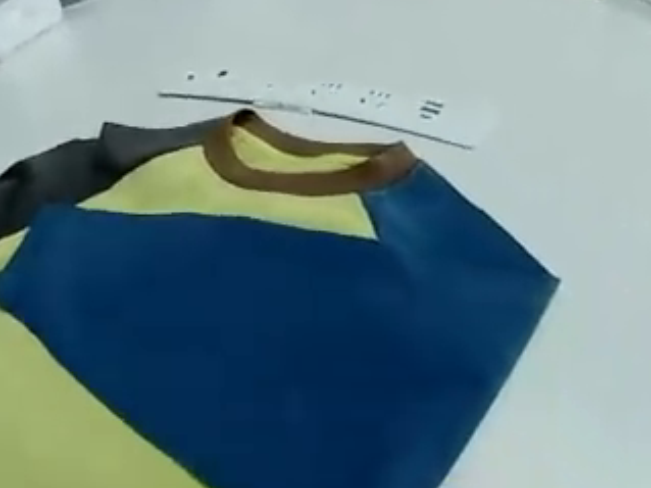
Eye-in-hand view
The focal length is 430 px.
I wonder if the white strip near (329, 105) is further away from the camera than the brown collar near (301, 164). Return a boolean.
true
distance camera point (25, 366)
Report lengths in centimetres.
approx. 18.8cm
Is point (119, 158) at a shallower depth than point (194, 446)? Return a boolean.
false
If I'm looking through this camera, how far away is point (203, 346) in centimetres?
approx. 17.8cm
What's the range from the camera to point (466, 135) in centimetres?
approx. 26.9cm
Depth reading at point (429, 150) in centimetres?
approx. 26.1cm
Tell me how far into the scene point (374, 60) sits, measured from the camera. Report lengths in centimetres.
approx. 36.0cm
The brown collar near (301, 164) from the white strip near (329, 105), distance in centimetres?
approx. 8.0cm
